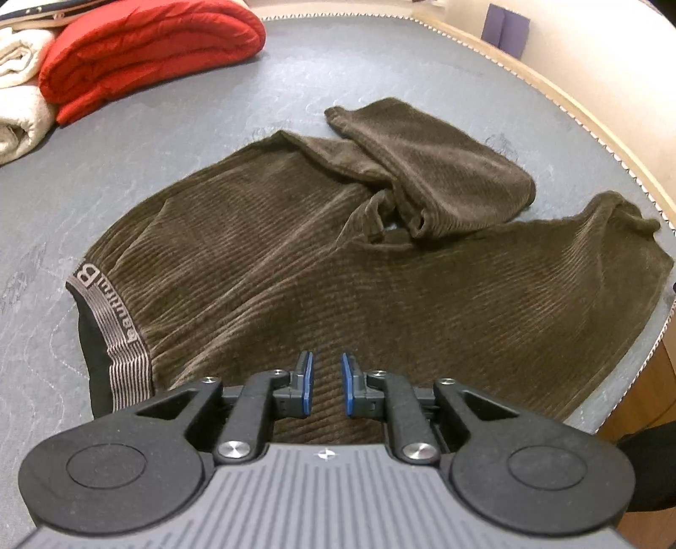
> how far away is the brown pants @ <338, 262> from the camera in this shot
No need to be exact. Reply in plain English.
11 in.
> I want to know how far the red blanket @ <148, 46> is from the camera. No need to be exact. Reply in plain English.
It's about 19 in away.
